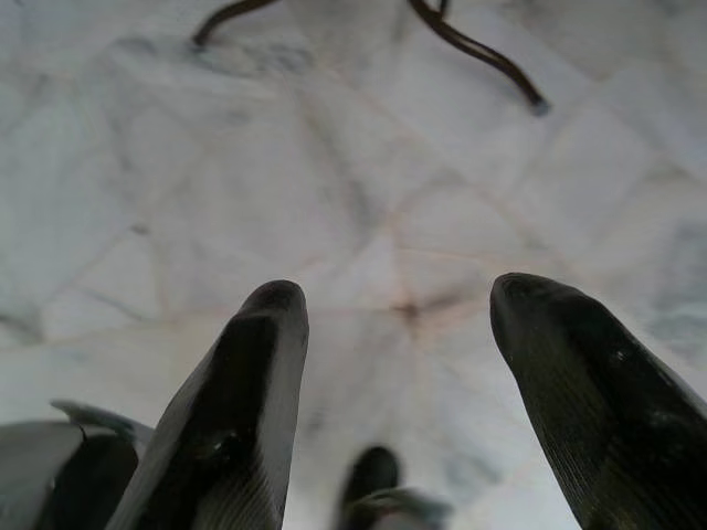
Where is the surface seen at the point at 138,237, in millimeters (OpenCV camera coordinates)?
(-377, -49, 785)

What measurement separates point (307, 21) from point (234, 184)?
356 millimetres

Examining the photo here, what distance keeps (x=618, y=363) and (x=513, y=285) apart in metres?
0.035

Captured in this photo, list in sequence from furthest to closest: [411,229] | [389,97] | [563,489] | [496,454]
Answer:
1. [389,97]
2. [411,229]
3. [496,454]
4. [563,489]

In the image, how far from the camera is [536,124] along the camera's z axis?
803mm

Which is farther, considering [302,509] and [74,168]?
[74,168]

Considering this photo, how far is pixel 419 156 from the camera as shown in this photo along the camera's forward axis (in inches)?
30.87

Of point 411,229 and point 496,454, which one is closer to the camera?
point 496,454

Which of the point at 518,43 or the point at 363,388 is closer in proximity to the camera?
the point at 363,388

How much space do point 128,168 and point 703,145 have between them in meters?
1.035

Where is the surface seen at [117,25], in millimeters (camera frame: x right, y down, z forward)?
(-467, -477, 880)

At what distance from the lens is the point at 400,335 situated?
2.212 ft

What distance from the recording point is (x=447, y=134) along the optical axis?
796 millimetres

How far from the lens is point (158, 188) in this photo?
802 millimetres

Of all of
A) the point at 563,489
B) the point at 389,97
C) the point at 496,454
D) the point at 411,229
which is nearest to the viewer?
the point at 563,489

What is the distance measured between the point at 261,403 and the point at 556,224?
0.791 m

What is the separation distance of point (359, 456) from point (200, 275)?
1.266 feet

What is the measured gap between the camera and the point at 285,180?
785 mm

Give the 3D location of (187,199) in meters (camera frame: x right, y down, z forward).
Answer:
(-0.295, -0.118, 0.793)

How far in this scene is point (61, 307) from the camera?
2.527 ft

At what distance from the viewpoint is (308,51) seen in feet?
2.758

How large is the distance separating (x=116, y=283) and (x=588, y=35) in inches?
38.11

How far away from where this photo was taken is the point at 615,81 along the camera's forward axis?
814 millimetres
